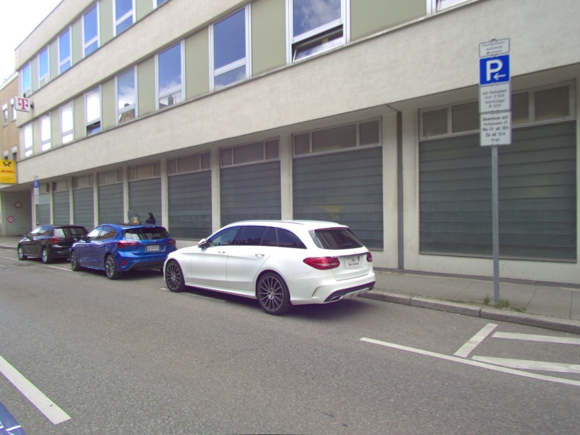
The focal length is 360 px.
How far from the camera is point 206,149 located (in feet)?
43.9

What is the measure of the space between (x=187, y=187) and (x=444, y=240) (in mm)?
9939

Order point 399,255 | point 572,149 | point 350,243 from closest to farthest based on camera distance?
point 350,243
point 572,149
point 399,255

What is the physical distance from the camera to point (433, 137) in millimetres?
8652

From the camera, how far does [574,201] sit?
719 cm

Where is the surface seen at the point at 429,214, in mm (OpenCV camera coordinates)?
(3301, -62, 8790)

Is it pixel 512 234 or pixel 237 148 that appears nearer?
pixel 512 234

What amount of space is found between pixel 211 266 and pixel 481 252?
19.1 feet

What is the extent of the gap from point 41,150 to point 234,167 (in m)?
17.4

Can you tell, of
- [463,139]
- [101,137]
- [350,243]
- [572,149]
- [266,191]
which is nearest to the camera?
[350,243]

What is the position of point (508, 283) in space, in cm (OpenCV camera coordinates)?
(425, 125, 730)

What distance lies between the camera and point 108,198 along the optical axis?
18.6m

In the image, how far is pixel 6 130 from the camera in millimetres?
30064

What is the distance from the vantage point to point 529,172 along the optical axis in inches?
299

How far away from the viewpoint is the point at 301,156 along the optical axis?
1092 centimetres

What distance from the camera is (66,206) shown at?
870 inches

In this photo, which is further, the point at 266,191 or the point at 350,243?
the point at 266,191

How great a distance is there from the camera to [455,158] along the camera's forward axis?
27.7 ft

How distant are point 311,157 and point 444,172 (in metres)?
3.71

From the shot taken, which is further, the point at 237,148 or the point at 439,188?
the point at 237,148

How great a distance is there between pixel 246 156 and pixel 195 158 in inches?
128

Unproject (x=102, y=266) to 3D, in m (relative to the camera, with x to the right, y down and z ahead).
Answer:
(-5.11, 1.28, 9.57)

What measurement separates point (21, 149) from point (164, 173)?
17256 millimetres
